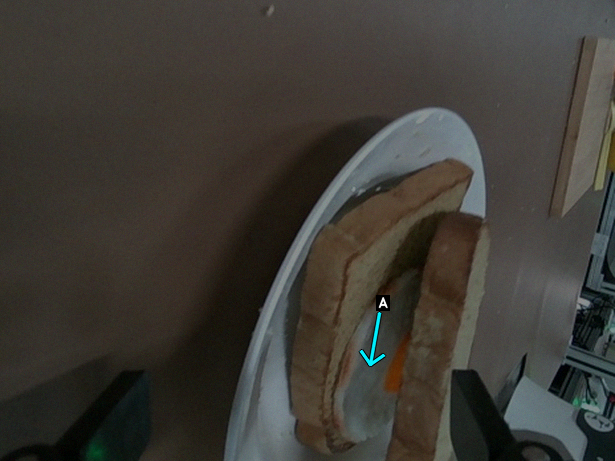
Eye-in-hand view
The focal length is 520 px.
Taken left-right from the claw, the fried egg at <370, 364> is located 2.7 cm to the right.
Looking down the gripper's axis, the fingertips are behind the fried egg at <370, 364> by 6.6 cm.
